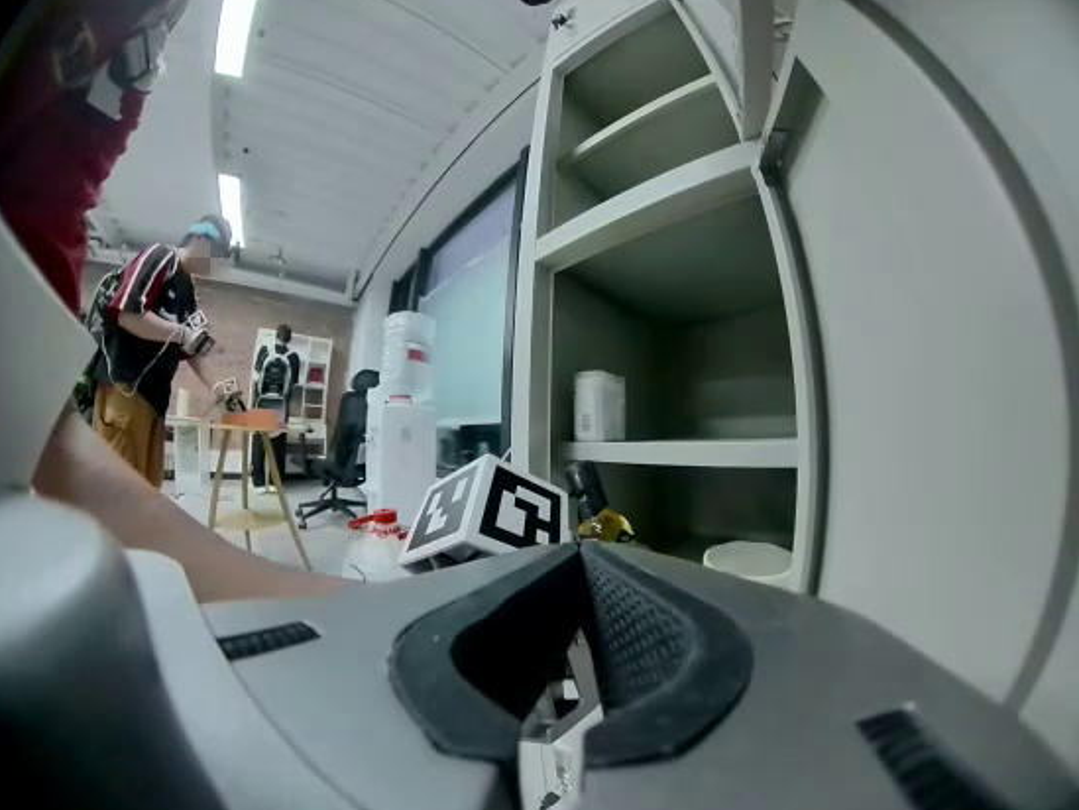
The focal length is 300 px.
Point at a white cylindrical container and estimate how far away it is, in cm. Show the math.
Pixel: (598, 390)
Edges: (599, 370), (599, 439)
Span in the image = 439 - 370 = 69 px
True span: about 7.8 cm
Depth = focal length * true span / span in the image = 300 * 7.8 / 69 = 33.9 cm
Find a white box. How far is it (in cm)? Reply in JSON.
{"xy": [492, 510], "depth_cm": 15.1}
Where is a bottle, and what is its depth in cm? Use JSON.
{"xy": [602, 523], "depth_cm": 26.7}
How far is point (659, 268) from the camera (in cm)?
38.3
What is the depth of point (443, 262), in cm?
250.4
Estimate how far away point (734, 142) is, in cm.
34.0
